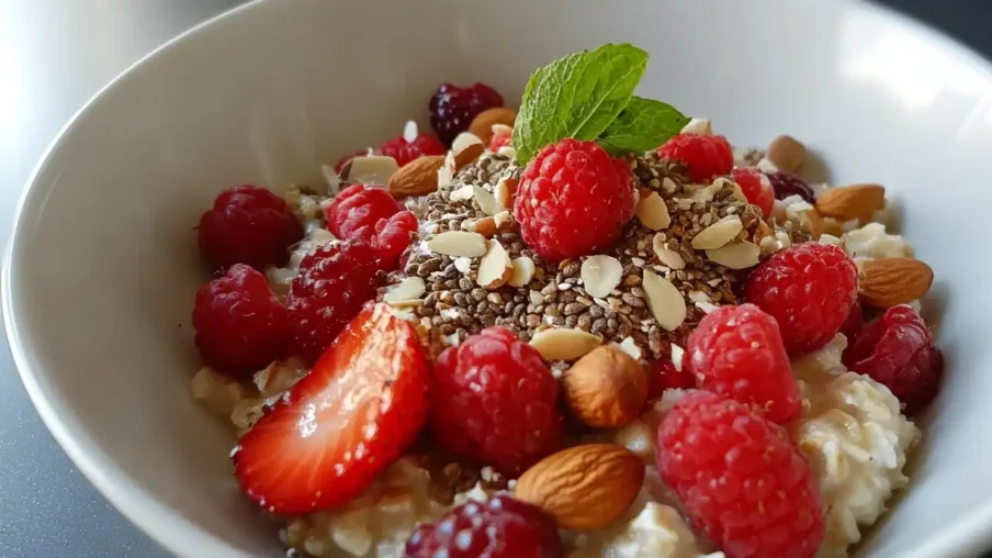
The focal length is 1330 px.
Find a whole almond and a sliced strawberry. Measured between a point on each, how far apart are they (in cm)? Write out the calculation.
Whole almond: at (583, 484), depth ≈ 20.2 cm
Sliced strawberry: at (339, 420), depth ≈ 21.4 cm
Difference across the image ≈ 4.0 cm
Depth difference = 21.4 - 20.2 = 1.2 cm
Distance = sqrt(difference across the image^2 + depth difference^2) = sqrt(4.0^2 + 1.2^2) = 4.2 cm
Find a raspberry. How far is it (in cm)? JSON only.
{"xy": [742, 486], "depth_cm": 19.5}
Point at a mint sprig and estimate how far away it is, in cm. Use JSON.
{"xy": [593, 104], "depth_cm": 24.1}
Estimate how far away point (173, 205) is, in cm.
25.6
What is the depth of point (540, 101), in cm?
24.1
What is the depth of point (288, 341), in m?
0.240
